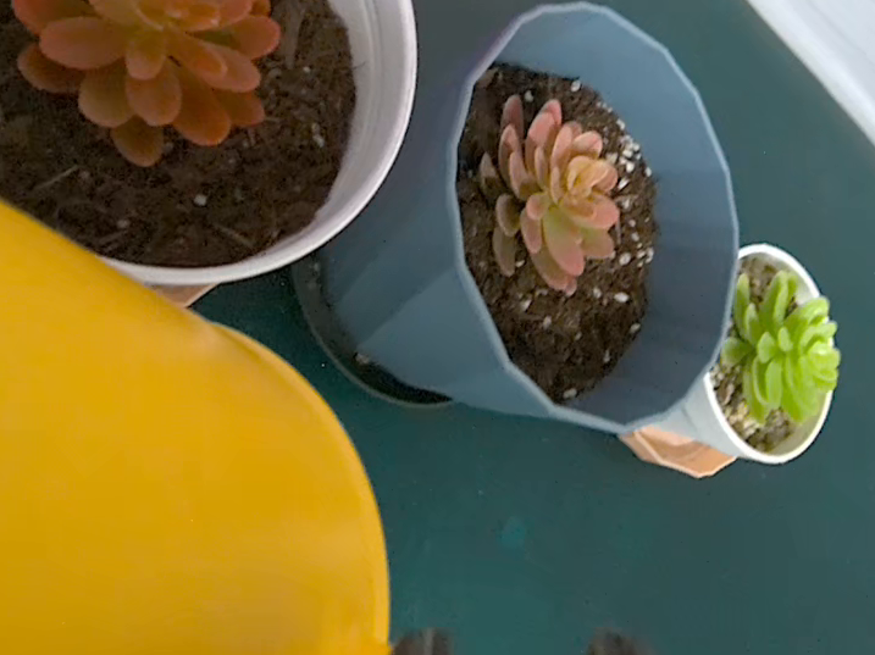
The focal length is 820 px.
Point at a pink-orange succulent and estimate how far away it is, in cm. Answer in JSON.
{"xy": [553, 178], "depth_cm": 28.7}
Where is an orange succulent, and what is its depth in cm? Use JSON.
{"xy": [154, 26], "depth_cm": 20.1}
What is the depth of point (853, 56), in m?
0.63
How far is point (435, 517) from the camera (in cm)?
36.0
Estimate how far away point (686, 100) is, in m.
0.33
